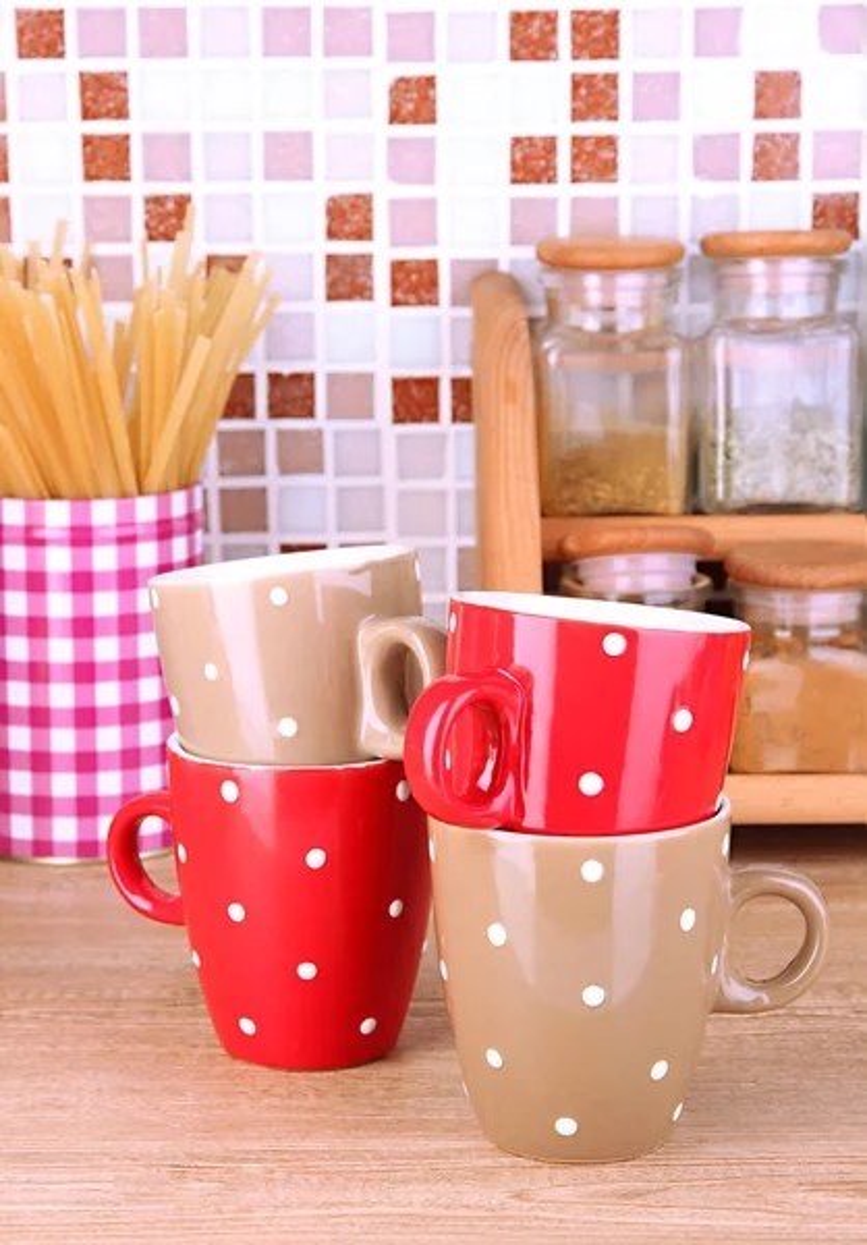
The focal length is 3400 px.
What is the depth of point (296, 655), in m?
1.10
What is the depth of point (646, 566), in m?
1.39
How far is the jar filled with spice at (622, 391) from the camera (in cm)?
144.0
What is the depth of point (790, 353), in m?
1.45
